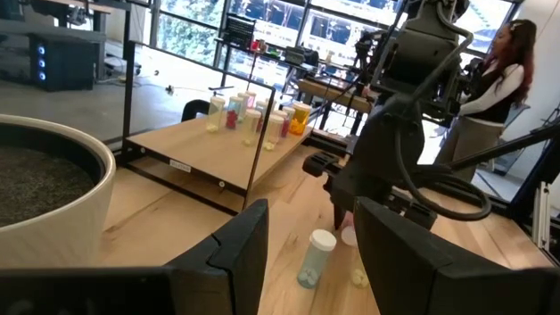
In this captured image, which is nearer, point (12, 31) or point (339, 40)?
point (12, 31)

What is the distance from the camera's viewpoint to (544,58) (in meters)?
3.22

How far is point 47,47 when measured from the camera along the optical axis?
2274 mm

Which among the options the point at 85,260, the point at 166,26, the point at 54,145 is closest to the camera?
the point at 85,260

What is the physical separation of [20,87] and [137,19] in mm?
1624

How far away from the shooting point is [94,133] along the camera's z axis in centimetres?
201.0

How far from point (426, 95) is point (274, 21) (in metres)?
3.53

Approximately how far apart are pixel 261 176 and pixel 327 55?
3280 millimetres

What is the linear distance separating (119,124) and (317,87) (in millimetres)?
1543

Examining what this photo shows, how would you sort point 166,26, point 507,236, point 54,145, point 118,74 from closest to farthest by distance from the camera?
point 54,145, point 507,236, point 118,74, point 166,26

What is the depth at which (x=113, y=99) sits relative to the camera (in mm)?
2702

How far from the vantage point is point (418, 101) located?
28.6 cm

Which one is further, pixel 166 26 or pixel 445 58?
pixel 166 26

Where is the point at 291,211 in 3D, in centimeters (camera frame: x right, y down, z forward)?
(1.8, 8.4, 45.4)

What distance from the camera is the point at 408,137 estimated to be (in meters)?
0.27

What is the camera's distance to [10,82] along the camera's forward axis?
2.39m

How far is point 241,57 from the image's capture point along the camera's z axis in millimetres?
3558

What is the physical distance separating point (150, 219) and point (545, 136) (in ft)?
2.71

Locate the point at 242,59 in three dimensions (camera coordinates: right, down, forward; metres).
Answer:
(-0.452, -1.203, 3.559)

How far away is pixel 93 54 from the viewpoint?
104.66 inches

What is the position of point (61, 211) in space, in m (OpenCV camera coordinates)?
(-0.100, 0.025, 0.132)

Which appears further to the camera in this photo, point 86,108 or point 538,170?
point 86,108

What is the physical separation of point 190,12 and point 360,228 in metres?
4.17
